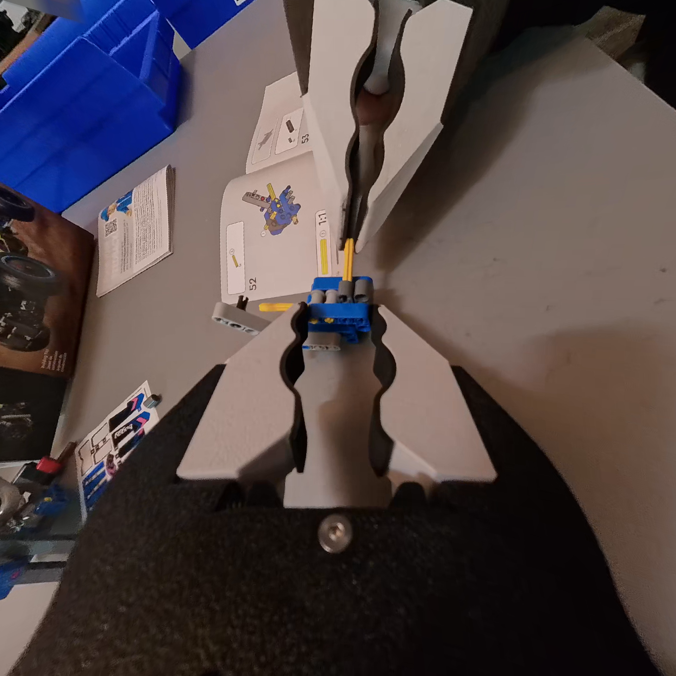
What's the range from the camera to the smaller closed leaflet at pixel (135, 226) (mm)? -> Around 305 millimetres.
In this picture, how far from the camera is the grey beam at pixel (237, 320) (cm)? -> Around 13.6 centimetres.
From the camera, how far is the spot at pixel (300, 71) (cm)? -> Around 11.8 centimetres.
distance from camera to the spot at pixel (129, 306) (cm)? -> Around 26.9 centimetres.
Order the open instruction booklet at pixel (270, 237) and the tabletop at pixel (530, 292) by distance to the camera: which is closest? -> The tabletop.
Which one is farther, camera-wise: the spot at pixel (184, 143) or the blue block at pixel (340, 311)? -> The spot at pixel (184, 143).
